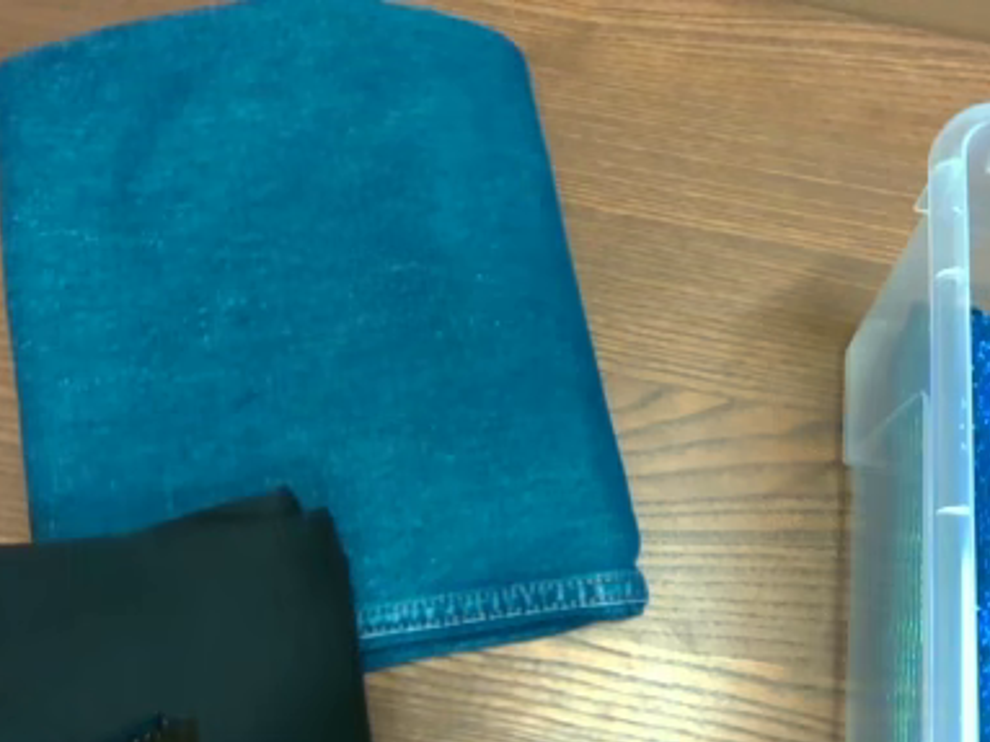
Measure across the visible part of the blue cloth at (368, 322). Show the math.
Physical size ~ 22.3 cm
Edges: (20, 391), (575, 282)
Size in the image = sqrt((575 - 20)**2 + (391 - 282)**2) = 566 px
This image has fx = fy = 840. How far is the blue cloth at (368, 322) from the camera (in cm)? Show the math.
Depth = focal length * physical size / size in the image = 840 * 22.3 / 566 = 33.1 cm
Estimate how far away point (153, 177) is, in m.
0.344
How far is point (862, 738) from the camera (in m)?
0.349
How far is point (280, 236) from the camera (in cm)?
34.0
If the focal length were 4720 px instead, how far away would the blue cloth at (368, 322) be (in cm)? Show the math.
Depth = focal length * physical size / size in the image = 4720 * 22.3 / 566 = 186.0 cm
